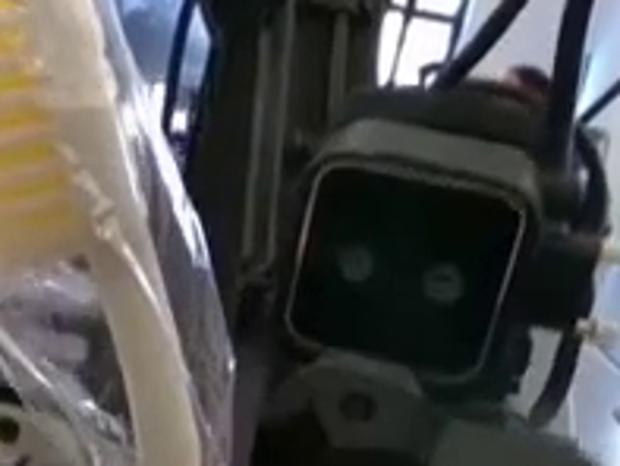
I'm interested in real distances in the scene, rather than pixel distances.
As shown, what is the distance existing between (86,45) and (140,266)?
2.0 centimetres

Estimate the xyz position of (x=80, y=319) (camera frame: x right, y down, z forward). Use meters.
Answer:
(-0.021, 0.008, 0.089)

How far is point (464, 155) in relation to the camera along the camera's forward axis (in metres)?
0.226

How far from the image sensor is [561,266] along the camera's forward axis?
0.737 ft

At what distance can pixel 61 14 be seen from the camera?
0.287 ft

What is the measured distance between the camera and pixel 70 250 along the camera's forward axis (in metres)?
0.089

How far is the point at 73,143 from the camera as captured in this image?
0.289 feet

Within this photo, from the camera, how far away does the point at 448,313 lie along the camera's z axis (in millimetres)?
224

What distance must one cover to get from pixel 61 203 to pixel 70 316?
1.0cm

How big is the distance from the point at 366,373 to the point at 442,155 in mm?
48

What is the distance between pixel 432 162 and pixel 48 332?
14.1cm

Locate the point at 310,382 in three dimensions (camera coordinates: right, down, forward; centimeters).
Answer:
(-0.1, 3.1, 21.3)

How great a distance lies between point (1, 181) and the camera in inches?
3.44

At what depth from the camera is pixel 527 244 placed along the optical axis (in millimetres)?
220

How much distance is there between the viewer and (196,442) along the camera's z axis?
0.090 m

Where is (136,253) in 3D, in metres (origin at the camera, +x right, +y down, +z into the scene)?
(-0.015, 0.002, 0.089)
